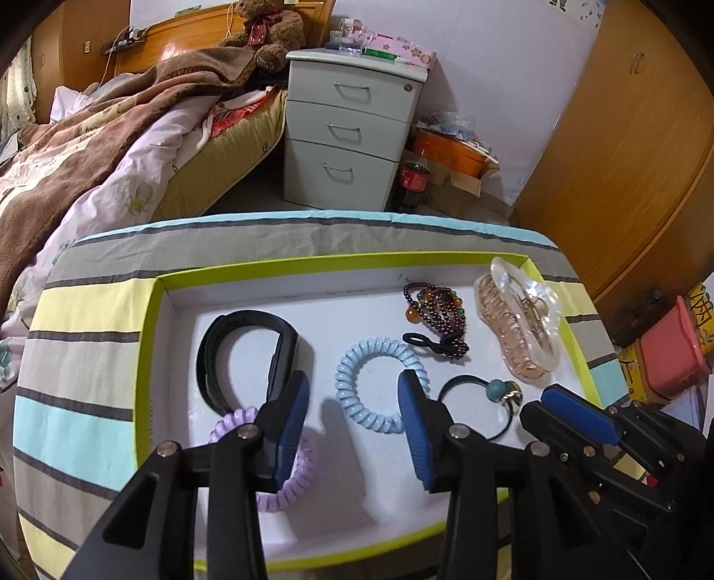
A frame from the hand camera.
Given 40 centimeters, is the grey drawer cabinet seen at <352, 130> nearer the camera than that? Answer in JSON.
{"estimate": false}
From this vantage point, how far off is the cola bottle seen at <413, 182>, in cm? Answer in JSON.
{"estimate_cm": 93.5}
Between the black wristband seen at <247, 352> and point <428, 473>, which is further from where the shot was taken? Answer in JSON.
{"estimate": "black wristband seen at <247, 352>"}
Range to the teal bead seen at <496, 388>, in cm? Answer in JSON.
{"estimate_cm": 15.1}
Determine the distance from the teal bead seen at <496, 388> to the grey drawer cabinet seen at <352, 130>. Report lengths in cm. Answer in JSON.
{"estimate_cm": 81.9}
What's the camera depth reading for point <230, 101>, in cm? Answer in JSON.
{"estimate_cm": 61.4}
